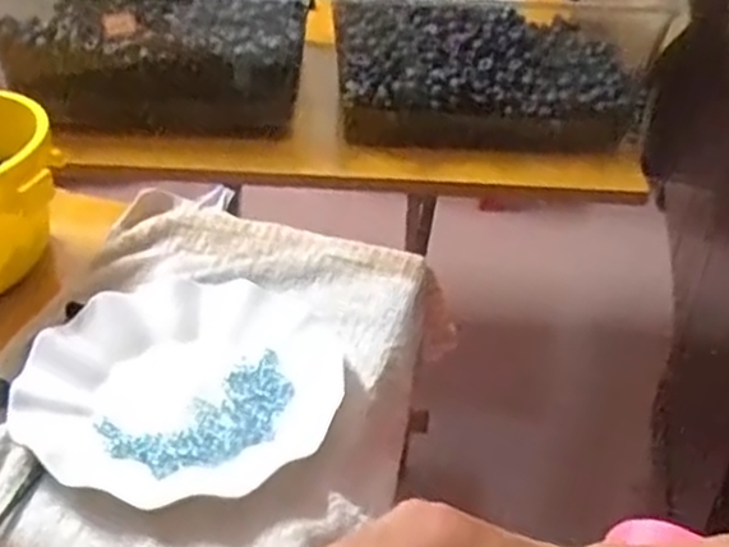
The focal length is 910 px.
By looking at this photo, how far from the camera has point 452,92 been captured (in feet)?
2.61

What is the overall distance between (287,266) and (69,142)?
0.28 meters

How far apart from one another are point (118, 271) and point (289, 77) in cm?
24.5

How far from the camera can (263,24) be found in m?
0.83

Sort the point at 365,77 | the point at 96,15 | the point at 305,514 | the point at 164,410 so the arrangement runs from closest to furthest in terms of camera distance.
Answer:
1. the point at 305,514
2. the point at 164,410
3. the point at 96,15
4. the point at 365,77

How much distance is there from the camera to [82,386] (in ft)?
1.76

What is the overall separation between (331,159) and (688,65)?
606 mm

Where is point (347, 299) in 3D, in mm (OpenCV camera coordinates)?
(-12, 18, 635)

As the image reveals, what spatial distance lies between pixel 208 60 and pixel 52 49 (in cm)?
13.3

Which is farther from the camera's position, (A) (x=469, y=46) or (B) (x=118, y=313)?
(A) (x=469, y=46)

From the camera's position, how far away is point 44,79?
0.79 m

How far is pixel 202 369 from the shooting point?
0.56m

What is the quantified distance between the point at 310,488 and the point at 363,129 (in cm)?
41.6

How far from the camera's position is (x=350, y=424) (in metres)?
0.53

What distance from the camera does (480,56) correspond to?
85.8 centimetres

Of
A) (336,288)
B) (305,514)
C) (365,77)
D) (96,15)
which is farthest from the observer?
(365,77)

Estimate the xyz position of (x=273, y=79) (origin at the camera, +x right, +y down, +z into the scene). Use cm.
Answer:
(-7.8, -16.7, 78.9)

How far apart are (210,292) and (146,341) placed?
0.190 feet

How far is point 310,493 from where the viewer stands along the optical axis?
0.49m

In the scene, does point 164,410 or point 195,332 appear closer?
point 164,410

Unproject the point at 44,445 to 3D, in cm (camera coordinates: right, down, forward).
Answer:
(-17.0, 9.1, 48.1)

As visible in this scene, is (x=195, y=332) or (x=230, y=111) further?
(x=230, y=111)

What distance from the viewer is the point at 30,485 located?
487 millimetres
